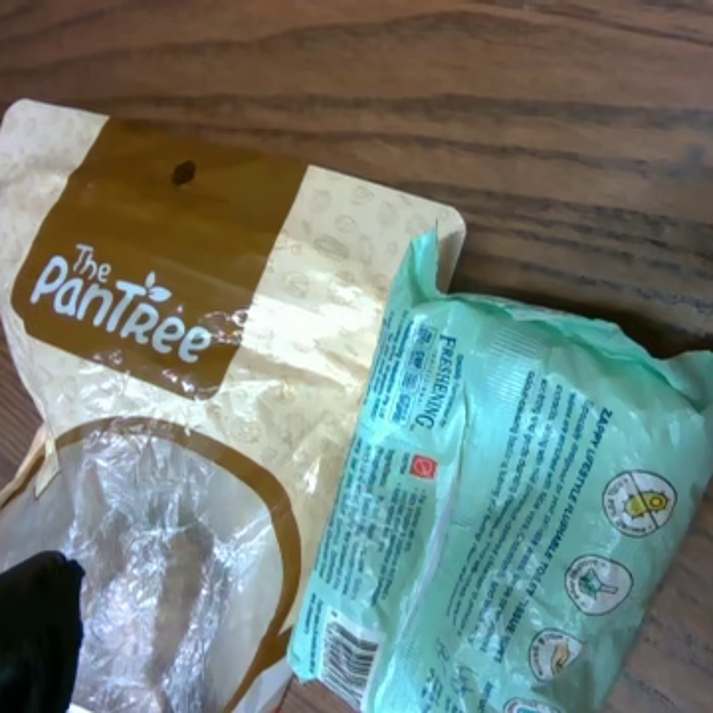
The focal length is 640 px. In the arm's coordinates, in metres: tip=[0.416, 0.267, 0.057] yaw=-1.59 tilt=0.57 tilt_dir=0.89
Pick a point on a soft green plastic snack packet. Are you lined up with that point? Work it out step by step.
Soft green plastic snack packet: pixel (541, 442)
Where the gripper would land: (502, 511)
Gap right in the image ~ 0.009 m
Gap up in the image ~ 0.016 m
Image right, in the arm's axes = (cos(yaw), sin(yaw)) = (cos(-1.59), sin(-1.59)) = (-0.019, -1.000)
Image up, in the arm's axes = (-sin(yaw), cos(yaw)) = (1.000, -0.019)
Move = gap right * image right + gap up * image up = 0.009 * (-0.019, -1.000) + 0.016 * (1.000, -0.019) = (0.016, -0.009) m
New position = tip + move = (0.416, 0.267) + (0.016, -0.009) = (0.432, 0.258) m
Length of the move = sqrt(0.016**2 + (-0.009)**2) = 0.018 m
Lined up (within 0.02 m)? 0.018 < 0.02, so yes
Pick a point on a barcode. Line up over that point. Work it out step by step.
Barcode: pixel (347, 650)
Where the gripper would land: (502, 511)
Gap right in the image ~ -0.039 m
Gap up in the image ~ -0.042 m
Image right, in the arm's axes = (cos(yaw), sin(yaw)) = (cos(-1.59), sin(-1.59)) = (-0.019, -1.000)
Image up, in the arm's axes = (-sin(yaw), cos(yaw)) = (1.000, -0.019)
Move = gap right * image right + gap up * image up = -0.039 * (-0.019, -1.000) + (-0.042) * (1.000, -0.019) = (-0.041, 0.040) m
New position = tip + move = (0.416, 0.267) + (-0.041, 0.040) = (0.375, 0.307) m
Length of the move = sqrt((-0.041)**2 + 0.040**2) = 0.057 m
Lined up to begin with (within 0.02 m)? 0.057 >= 0.02, so no
